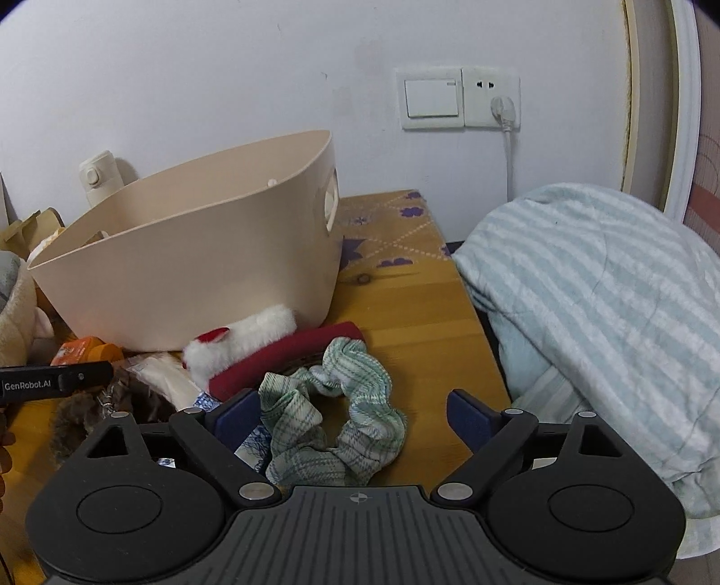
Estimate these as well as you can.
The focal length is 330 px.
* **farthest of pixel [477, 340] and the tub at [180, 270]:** Pixel [477, 340].
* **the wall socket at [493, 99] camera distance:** 359 mm.
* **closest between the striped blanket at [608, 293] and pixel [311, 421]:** Pixel [311, 421].
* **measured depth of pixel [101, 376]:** 186 mm.
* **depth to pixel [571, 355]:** 211 mm.
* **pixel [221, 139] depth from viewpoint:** 398 mm.
